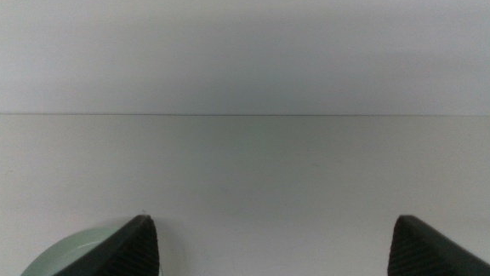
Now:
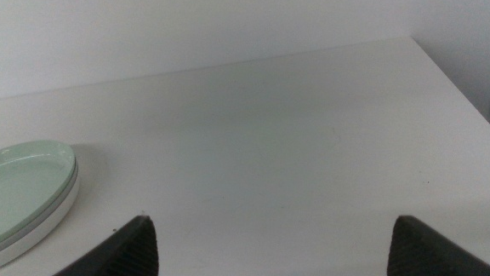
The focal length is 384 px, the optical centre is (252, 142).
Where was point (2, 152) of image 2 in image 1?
[89, 231]
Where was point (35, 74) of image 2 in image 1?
[101, 99]
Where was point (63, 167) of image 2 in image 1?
hidden
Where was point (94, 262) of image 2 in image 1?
on the gripper
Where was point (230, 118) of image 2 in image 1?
[301, 215]
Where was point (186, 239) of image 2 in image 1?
out of view
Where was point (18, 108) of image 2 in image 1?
[89, 145]
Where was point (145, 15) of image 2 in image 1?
[217, 66]
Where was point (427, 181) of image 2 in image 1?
out of view
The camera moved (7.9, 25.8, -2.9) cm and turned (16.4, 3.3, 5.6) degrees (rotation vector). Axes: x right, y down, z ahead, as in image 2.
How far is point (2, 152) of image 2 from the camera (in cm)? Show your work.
Same point in image 1: (89, 231)
Lens distortion: small
Without the rotation = (89, 231) rotated by (-16.4, -3.3, -5.6) degrees = (56, 384)
Disparity in y = 384 − 152 = 232 px
Pixels from centre = 384 − 142 = 242 px
Depth = (focal length × move down − pixels from centre × move ahead) ÷ disparity = (384 × 25.8 − 242 × (-2.9)) ÷ 232 = (9907.2 − (-701.8)) ÷ 232 = 10609 ÷ 232 = 45.7 cm
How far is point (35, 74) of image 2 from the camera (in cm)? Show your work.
Same point in image 1: (101, 99)
Lens distortion: small
Without the rotation = (101, 99) rotated by (-16.4, -3.3, -5.6) degrees = (74, 227)
Disparity in y = 227 − 74 = 153 px
Pixels from centre = 227 − 142 = 85 px
Depth = (focal length × move down − pixels from centre × move ahead) ÷ disparity = (384 × 25.8 − 85 × (-2.9)) ÷ 153 = (9907.2 − (-246.5)) ÷ 153 = 10153.7 ÷ 153 = 66.4 cm
